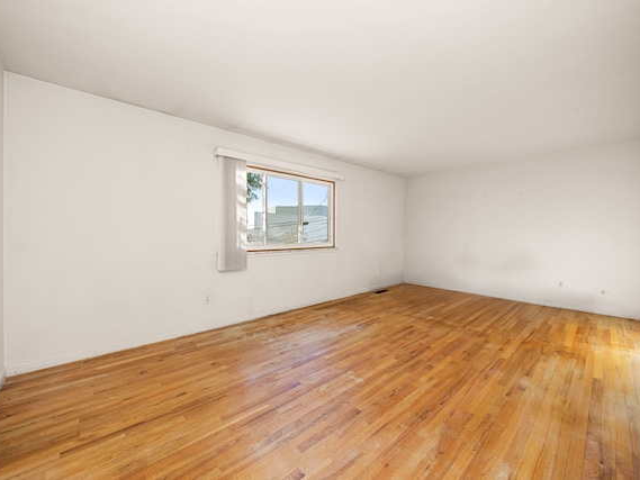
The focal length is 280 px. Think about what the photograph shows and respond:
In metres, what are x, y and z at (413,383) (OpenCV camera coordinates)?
(0.75, 1.17, 2.34)

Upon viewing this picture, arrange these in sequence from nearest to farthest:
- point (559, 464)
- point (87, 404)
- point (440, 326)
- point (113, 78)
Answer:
point (559, 464), point (87, 404), point (113, 78), point (440, 326)

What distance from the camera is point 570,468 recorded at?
1.55m

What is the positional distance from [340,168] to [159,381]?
4158mm

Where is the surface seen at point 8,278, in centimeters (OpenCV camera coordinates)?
(-261, 32, 227)

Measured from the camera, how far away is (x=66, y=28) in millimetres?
1798

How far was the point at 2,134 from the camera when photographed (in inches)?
87.2

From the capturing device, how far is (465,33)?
189cm

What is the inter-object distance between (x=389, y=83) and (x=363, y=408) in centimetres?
262

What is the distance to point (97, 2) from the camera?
160cm

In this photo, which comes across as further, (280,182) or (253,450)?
(280,182)

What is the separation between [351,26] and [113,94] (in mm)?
2365

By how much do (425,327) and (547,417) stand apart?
1.74 metres

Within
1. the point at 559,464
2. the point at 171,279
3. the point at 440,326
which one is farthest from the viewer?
the point at 440,326

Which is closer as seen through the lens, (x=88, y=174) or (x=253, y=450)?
(x=253, y=450)

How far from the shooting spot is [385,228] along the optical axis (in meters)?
6.23

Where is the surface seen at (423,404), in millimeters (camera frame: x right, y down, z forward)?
(738, 1181, 2075)

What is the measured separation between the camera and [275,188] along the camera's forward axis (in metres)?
4.28

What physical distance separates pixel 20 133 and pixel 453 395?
13.5 ft

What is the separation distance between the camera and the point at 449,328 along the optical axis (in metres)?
3.68

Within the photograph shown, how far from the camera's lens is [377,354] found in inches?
113

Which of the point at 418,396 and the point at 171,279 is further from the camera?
the point at 171,279

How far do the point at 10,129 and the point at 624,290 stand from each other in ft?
24.6
